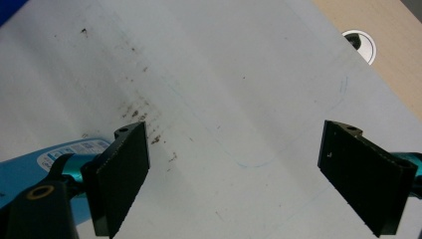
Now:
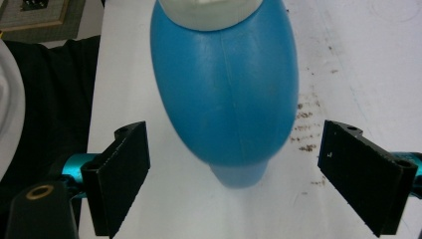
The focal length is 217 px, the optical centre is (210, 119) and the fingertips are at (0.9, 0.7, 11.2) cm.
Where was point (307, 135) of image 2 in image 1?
[151, 131]
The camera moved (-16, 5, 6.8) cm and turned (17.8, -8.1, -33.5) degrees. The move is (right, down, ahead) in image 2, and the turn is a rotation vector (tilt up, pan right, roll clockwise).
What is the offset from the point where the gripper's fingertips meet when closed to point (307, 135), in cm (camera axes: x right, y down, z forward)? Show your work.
Match in image 1: (151, 131)
Lens distortion: small
With the camera's turn undone = (151, 131) rotated by (-17.8, 8.1, 33.5) degrees = (163, 169)
Parallax in x = 163 − 307 = -144 px
Pixels from centre = 163 − 210 = -47 px
Depth = (focal length × move right − pixels from centre × move ahead) ÷ parallax = (217 × (-16) − (-47) × 6.8) ÷ (-144) = (-3472 − (-319.6)) ÷ (-144) = -3152.4 ÷ (-144) = 21.9 cm
Right of the camera = (x − centre x) × depth ÷ focal length = (307 − 210) × 21.9 ÷ 217 = 9.8 cm
Down from the camera = (y − centre y) × depth ÷ focal length = (135 − 119) × 21.9 ÷ 217 = 1.6 cm
Offset = (right, down, depth) − fingertips = (9.8, 1.6, 21.9) − (0.9, 0.7, 11.2) = (8.9, 0.9, 10.7) cm
Would the fingertips close on that exact spot? no
